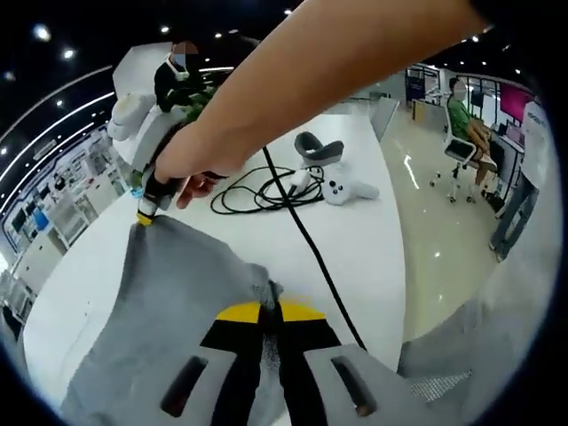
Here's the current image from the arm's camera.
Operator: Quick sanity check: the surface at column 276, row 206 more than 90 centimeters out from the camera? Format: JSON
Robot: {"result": false}
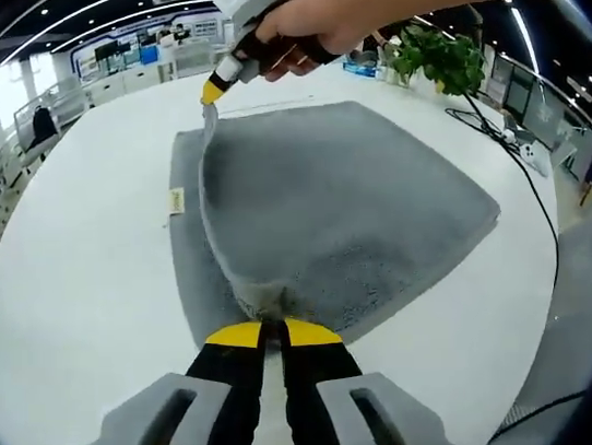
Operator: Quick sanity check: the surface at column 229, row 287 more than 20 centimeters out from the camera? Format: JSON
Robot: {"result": false}
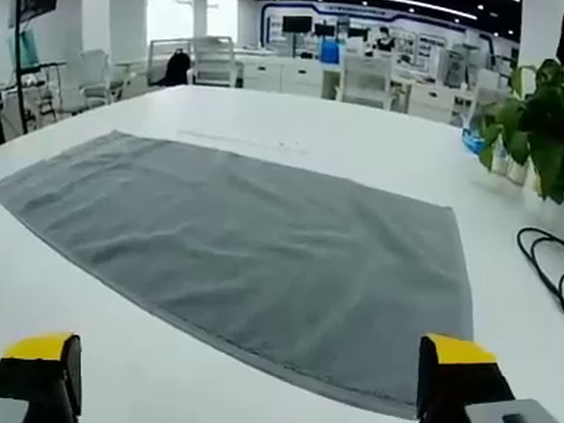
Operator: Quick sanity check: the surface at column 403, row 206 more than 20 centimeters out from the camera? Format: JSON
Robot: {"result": true}
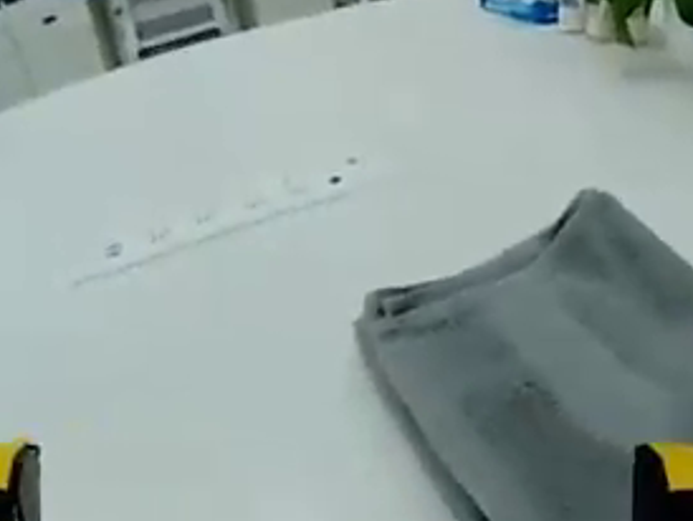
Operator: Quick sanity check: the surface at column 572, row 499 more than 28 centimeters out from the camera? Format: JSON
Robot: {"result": false}
